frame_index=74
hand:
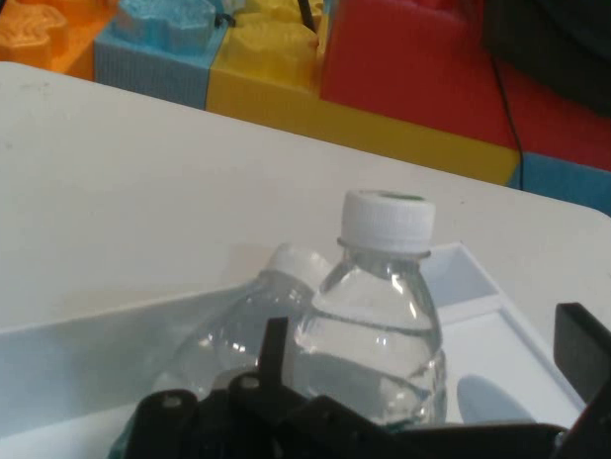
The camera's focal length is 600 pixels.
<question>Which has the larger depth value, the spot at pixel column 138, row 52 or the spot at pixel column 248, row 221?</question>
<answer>the spot at pixel column 138, row 52</answer>
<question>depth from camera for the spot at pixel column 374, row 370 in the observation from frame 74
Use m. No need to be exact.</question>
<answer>0.20m</answer>
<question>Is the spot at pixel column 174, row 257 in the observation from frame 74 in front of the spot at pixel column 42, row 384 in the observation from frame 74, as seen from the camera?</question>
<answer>no</answer>
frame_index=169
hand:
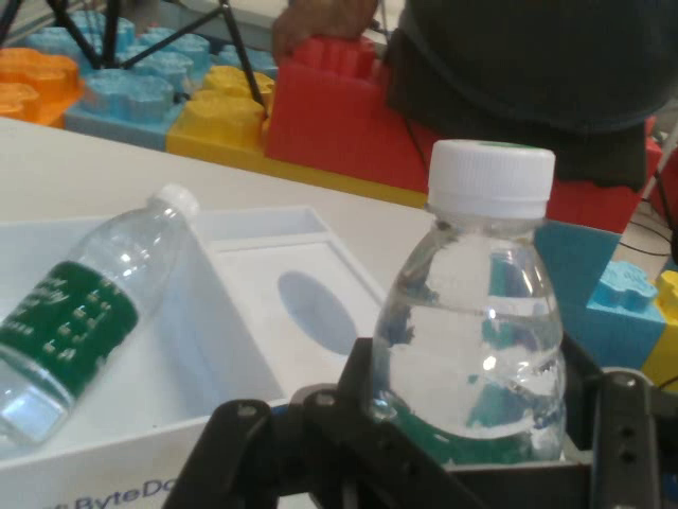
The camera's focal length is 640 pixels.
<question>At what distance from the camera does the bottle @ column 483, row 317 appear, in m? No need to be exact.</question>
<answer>0.15m</answer>
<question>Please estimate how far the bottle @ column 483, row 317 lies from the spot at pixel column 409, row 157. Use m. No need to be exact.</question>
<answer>0.86m</answer>
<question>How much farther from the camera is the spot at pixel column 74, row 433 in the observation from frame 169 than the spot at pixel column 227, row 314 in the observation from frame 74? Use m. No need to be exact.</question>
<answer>0.13m</answer>
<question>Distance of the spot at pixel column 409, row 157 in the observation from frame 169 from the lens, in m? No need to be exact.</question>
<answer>0.99m</answer>
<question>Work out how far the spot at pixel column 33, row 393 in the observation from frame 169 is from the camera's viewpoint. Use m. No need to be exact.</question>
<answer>0.34m</answer>
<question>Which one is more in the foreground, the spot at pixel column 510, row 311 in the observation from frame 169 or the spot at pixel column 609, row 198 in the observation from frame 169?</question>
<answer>the spot at pixel column 510, row 311 in the observation from frame 169</answer>
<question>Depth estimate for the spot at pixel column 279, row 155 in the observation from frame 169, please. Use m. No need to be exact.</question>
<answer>0.99m</answer>
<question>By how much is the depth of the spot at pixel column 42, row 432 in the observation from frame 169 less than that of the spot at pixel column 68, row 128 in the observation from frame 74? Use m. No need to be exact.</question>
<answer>0.12m</answer>
